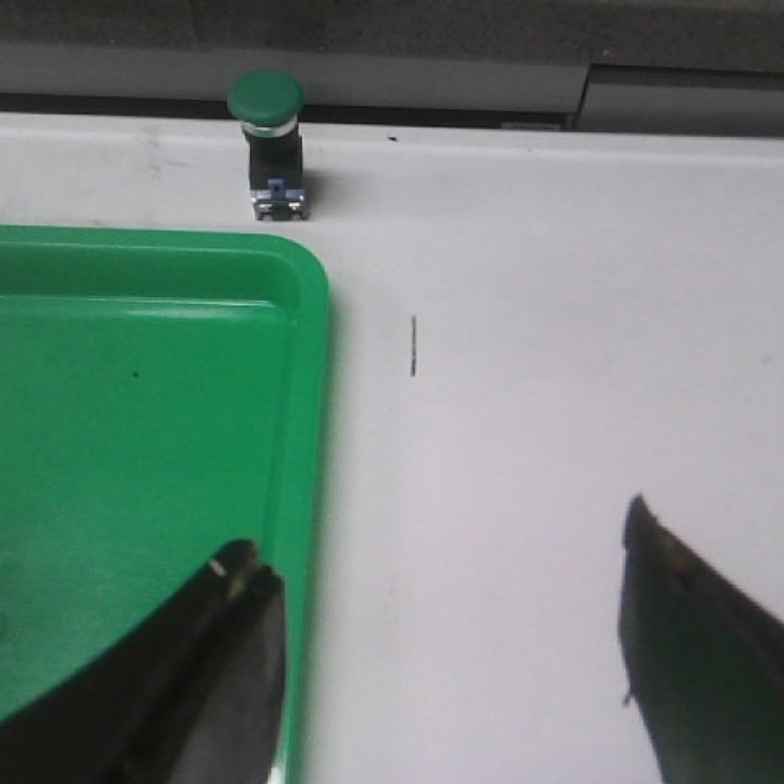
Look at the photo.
| viewer distance to the green button (inches) | 16 |
| finger alignment to the green button (inches; count right and up as positive) | (-4, +1) |
